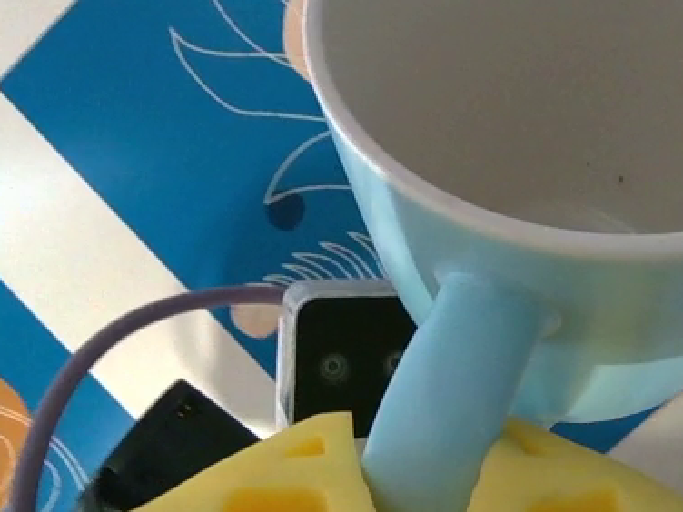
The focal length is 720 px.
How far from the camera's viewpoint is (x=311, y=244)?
0.637 m

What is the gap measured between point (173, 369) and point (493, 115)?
0.579 m

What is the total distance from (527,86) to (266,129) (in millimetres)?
502

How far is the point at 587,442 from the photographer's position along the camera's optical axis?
63.3 centimetres

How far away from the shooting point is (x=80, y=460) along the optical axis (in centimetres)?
70.2

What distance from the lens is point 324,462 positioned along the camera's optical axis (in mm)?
79

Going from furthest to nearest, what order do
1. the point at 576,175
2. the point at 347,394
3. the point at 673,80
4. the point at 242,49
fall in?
the point at 242,49 > the point at 347,394 > the point at 576,175 > the point at 673,80

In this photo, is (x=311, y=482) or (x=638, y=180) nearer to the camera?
(x=311, y=482)

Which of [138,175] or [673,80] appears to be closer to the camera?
[673,80]

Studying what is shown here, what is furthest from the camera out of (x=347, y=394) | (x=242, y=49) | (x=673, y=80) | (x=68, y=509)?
(x=68, y=509)

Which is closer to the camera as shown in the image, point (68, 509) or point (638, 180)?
point (638, 180)

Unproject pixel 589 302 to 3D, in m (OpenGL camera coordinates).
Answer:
(0.029, -0.005, -0.082)

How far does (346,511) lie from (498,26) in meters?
0.096

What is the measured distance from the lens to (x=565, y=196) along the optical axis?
0.500ft

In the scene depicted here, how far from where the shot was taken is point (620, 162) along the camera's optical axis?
0.145 m

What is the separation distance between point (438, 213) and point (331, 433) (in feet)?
0.095

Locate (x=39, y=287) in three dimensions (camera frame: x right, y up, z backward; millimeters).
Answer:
(-274, -28, -681)

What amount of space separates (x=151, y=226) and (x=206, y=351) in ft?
0.404

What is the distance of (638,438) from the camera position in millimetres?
626

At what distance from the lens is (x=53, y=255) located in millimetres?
674

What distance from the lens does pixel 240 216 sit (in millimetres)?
642

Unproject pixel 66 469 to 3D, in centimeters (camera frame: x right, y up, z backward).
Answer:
(-25.4, -19.7, -70.5)
